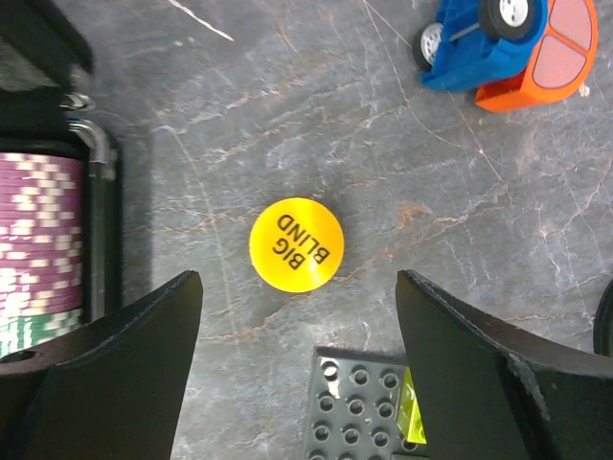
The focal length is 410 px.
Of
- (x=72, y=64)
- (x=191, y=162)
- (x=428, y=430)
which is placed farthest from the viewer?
(x=191, y=162)

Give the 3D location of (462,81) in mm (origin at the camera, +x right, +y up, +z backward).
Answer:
(75, 72, -200)

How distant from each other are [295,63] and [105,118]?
0.104m

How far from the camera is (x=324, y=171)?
224mm

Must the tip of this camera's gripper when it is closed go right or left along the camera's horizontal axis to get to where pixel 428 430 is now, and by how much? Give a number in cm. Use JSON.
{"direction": "right", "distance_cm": 3.6}

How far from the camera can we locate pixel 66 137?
0.586 ft

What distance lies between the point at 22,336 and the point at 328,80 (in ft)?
0.615

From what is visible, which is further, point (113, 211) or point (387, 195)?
point (387, 195)

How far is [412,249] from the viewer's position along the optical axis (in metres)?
0.230

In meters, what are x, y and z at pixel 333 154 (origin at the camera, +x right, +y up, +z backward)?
(0.015, 0.041, -0.225)

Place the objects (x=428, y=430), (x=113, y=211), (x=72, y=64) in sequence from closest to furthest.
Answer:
(x=428, y=430) → (x=72, y=64) → (x=113, y=211)

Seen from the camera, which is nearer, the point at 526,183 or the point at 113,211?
the point at 113,211

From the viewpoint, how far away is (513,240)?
235mm

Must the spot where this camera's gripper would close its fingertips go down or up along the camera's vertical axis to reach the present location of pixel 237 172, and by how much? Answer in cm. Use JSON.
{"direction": "up", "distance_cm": 4.9}

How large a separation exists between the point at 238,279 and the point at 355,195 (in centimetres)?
7.8

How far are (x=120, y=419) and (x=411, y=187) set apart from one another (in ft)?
0.610

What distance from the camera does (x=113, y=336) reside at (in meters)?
0.085

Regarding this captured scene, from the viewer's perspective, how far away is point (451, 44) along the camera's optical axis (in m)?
0.209

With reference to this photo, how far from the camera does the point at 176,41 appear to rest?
0.708 feet

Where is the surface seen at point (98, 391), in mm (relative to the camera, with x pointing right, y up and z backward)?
(-37, -29, -73)

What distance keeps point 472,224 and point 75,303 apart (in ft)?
0.676

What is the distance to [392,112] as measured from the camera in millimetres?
227

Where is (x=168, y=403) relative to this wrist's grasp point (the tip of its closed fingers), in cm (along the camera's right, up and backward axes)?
(-3.4, -2.9, 4.0)

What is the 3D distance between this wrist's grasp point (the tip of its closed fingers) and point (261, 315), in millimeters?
82

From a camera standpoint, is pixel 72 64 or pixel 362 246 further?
pixel 362 246

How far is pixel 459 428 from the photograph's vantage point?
0.298 ft

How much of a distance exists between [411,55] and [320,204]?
0.316 ft
